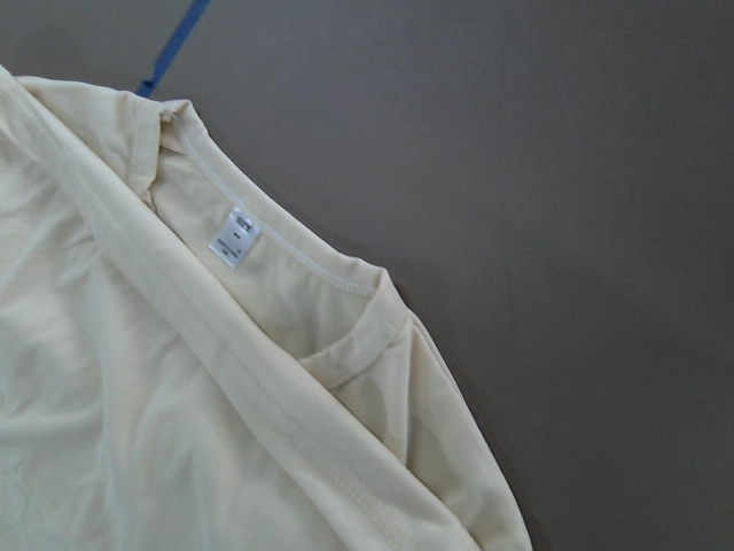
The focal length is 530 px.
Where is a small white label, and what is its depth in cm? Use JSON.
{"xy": [237, 234], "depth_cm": 27.1}
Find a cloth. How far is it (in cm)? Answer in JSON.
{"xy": [197, 402], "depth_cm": 27.2}
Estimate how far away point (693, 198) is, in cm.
20.5
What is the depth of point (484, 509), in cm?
22.0
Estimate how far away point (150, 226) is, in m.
0.277
